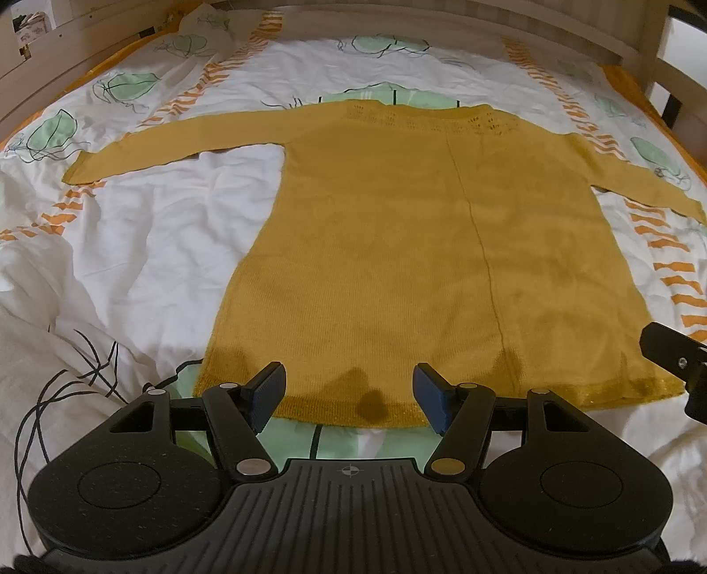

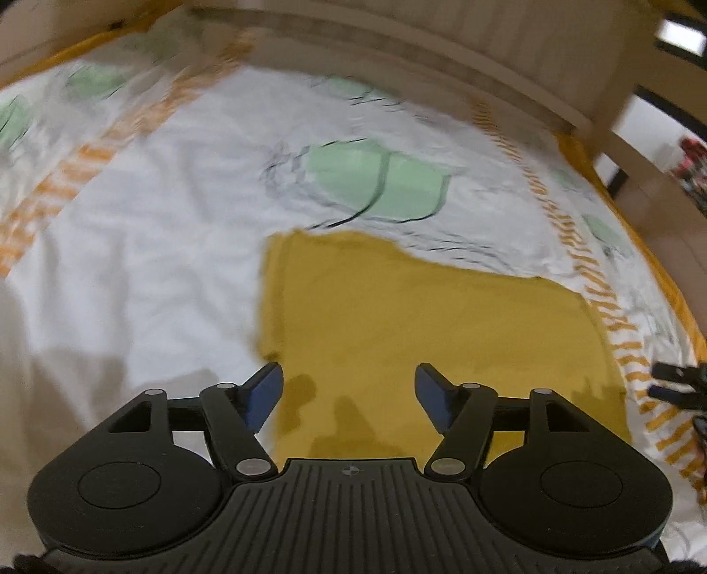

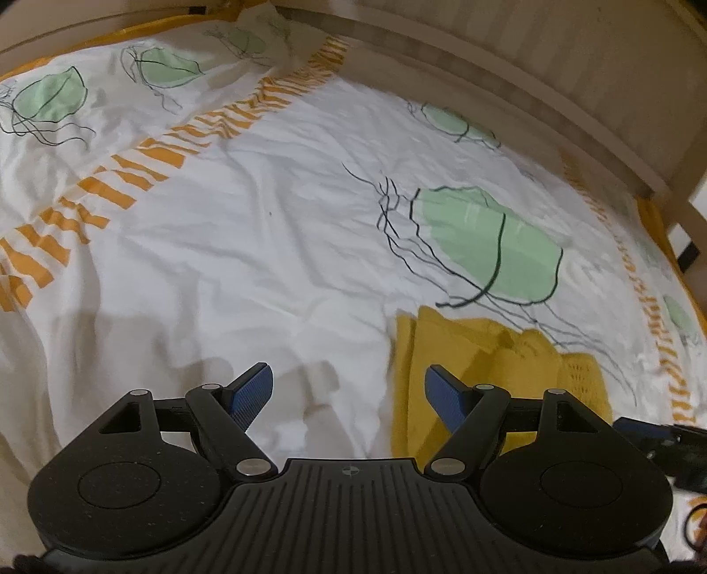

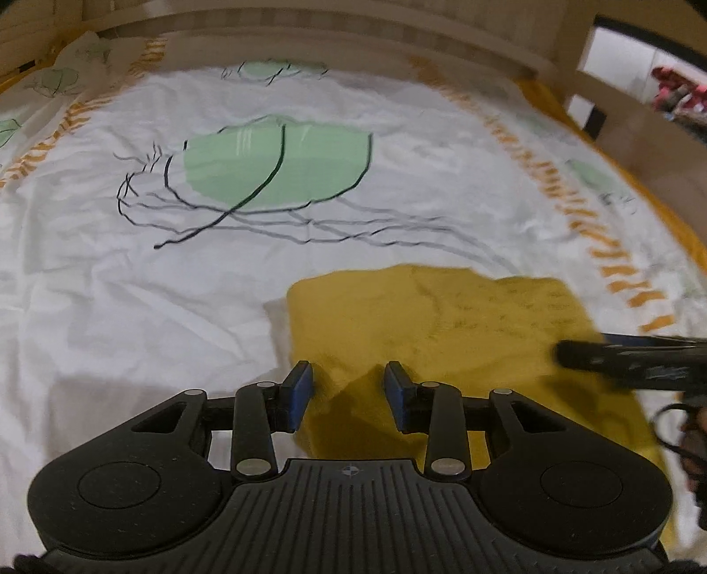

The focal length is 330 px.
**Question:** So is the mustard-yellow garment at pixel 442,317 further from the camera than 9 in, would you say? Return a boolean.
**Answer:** false

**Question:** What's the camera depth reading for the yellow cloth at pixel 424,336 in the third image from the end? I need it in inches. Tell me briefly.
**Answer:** 11.5 in, roughly.

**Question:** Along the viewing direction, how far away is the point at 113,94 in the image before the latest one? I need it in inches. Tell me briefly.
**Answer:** Close to 12.7 in.

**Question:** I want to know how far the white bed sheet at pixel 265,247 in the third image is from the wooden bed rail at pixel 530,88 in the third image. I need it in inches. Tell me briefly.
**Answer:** Roughly 45.2 in.

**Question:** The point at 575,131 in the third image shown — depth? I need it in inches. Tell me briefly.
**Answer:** It's about 36.0 in away.

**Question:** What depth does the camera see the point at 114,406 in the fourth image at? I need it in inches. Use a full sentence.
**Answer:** The camera is 5.4 in from the point at 114,406 in the fourth image.

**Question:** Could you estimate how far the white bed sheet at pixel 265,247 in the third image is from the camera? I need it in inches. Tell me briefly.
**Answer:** That's 10.6 in.

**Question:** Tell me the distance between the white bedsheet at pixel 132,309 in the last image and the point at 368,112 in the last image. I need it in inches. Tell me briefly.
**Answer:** Straight line: 18.1 in.

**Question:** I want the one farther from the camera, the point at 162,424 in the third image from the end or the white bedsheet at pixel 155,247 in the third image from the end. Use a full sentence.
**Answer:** The white bedsheet at pixel 155,247 in the third image from the end sits farther back.

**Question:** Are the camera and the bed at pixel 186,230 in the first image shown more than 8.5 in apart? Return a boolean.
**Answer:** true

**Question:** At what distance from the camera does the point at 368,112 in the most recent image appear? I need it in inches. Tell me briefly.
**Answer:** That's 18.7 in.

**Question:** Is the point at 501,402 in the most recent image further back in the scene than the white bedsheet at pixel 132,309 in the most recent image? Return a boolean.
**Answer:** false

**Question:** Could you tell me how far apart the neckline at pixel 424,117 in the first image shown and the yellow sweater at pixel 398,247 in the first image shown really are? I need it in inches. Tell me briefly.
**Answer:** Straight line: 11.4 in.

